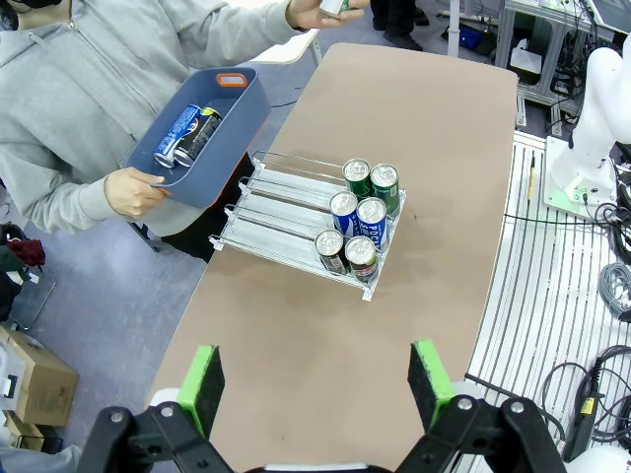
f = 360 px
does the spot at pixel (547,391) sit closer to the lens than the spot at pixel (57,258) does yes
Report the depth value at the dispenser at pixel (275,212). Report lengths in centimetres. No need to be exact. The camera is 80 centimeters from the dispenser at pixel (275,212).
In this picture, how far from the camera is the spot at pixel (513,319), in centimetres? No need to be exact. Looks like 72 centimeters.
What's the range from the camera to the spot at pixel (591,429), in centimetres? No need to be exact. I'd say 53 centimeters.
